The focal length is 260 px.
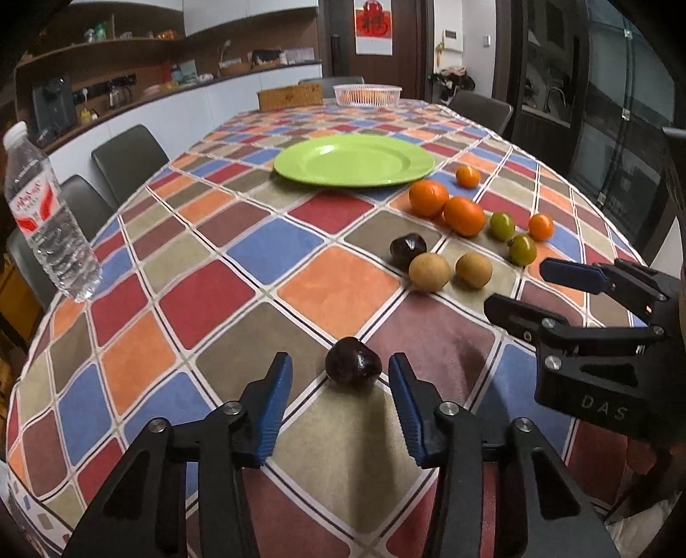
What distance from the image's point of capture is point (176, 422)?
0.120m

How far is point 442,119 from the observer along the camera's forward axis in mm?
659

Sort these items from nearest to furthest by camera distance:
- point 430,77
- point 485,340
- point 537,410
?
point 537,410
point 485,340
point 430,77

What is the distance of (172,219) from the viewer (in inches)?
11.06

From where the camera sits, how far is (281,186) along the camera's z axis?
1.008 feet

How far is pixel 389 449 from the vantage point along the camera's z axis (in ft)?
0.370

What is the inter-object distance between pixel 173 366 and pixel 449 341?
181mm

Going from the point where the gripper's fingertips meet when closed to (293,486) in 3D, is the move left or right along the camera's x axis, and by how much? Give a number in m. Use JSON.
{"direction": "left", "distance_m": 0.022}

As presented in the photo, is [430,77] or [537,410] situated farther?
[430,77]

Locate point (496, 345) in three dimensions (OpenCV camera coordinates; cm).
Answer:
(10.2, 3.5, 14.7)

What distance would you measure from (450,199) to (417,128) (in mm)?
439

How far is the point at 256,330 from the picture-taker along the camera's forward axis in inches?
6.49

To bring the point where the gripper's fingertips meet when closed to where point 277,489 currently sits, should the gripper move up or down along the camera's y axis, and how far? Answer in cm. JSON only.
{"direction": "down", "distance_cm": 6.1}

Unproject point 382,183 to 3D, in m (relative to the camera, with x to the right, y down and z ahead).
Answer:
(0.045, -0.113, 0.257)

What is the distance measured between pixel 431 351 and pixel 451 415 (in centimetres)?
8.0

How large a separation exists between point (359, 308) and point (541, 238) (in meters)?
0.213

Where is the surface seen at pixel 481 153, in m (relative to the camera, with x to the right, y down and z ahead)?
(0.280, -0.274, 0.417)

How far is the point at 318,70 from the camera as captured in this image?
1.448 metres

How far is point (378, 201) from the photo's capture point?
26.9cm

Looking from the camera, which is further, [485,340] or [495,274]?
[495,274]

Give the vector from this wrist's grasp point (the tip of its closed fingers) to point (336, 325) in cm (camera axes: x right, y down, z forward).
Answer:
(-0.2, -1.4, 3.5)

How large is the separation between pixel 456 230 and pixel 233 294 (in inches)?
7.70

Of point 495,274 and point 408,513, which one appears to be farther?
point 495,274

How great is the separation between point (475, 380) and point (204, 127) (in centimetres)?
207.8

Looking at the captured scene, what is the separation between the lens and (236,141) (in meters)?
0.523

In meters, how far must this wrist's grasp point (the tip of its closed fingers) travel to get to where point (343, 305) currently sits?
0.052

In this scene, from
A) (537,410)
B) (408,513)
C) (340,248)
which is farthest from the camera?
(340,248)
